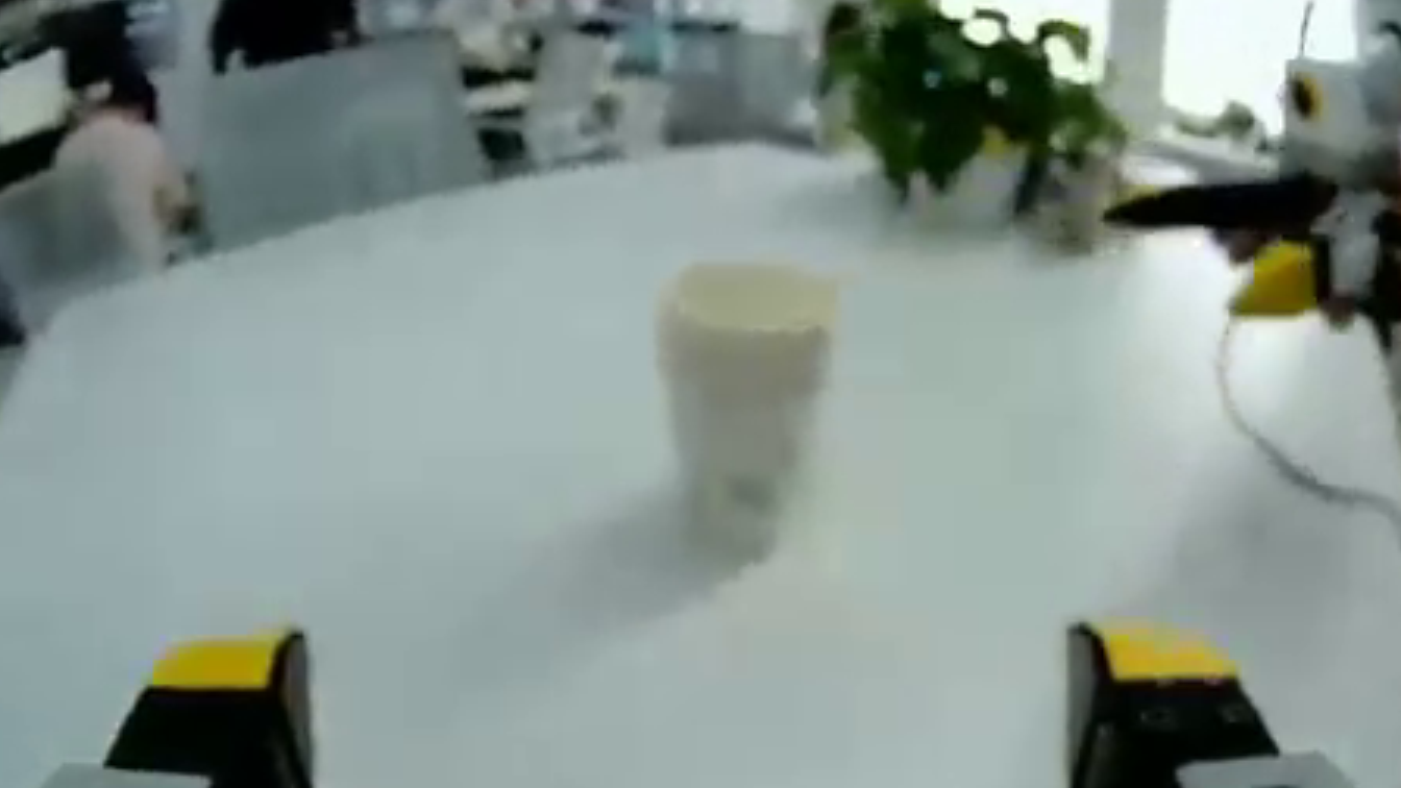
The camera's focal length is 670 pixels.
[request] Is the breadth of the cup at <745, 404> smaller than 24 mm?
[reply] no
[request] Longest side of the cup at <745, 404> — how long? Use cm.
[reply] roughly 12.8 cm
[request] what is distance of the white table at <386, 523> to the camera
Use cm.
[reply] roughly 30.7 cm
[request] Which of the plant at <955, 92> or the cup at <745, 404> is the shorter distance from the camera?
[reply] the cup
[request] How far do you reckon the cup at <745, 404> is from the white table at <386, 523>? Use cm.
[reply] roughly 19.2 cm
